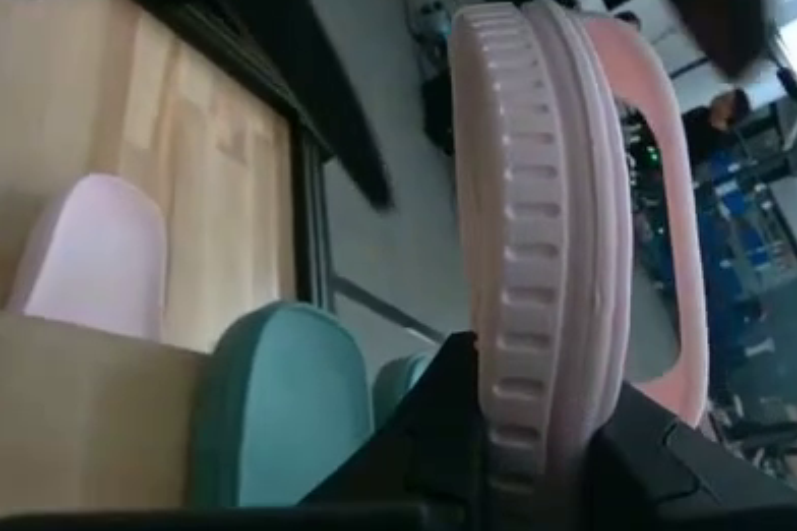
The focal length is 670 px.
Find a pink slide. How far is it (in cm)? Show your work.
Location: (90, 275)
Edges: (29, 236), (166, 266)
Apparent size = √((166 - 29)² + (266 - 236)²) = 140 px
Real size ≈ 8.1 cm
Distance from the camera = focal length · real size / apparent size = 670 · 8.1 / 140 = 38.8 cm
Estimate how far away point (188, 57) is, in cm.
59.4
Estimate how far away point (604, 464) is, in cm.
7.2
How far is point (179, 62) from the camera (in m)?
0.582
